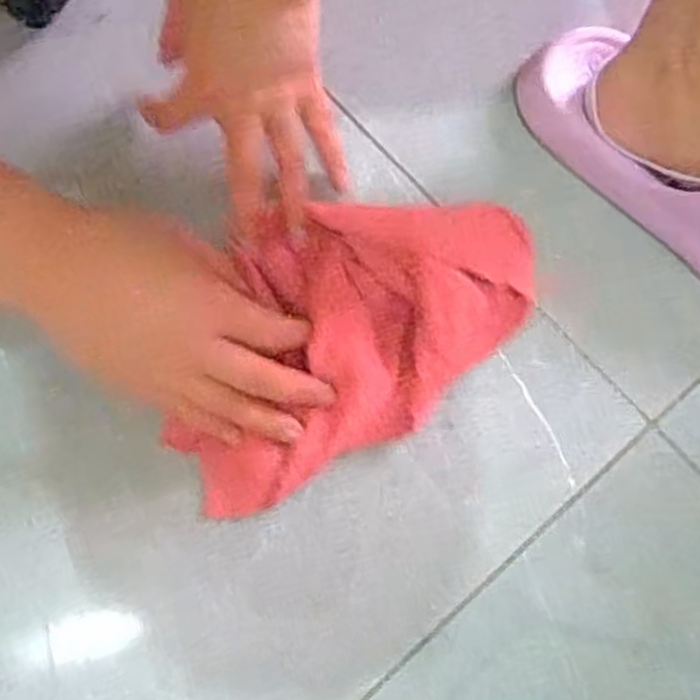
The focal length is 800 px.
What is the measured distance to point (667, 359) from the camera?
47.3cm

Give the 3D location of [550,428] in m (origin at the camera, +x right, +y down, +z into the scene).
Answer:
(0.115, 0.045, 0.462)

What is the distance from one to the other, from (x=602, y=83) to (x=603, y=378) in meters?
0.174

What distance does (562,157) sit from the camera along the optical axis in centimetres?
49.0

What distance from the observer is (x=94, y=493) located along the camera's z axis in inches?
17.60

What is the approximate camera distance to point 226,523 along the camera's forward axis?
442mm

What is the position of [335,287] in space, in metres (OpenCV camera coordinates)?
(-0.009, -0.036, 0.458)

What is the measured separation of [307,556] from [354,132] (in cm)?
25.7

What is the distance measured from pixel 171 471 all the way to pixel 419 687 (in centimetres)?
17.7

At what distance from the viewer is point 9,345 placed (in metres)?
0.457

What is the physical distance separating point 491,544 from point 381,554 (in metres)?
0.061

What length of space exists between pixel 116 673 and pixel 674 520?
31.8 cm

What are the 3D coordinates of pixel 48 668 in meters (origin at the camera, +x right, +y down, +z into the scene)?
(-0.164, 0.173, 0.430)

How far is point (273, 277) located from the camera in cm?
46.2

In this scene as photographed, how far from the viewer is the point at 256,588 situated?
0.435 m

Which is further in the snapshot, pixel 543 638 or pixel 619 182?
pixel 619 182

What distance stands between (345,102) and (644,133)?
0.178 meters

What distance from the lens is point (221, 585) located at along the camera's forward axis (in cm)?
43.6

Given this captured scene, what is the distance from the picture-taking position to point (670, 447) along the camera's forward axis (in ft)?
1.507

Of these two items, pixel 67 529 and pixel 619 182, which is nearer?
pixel 67 529
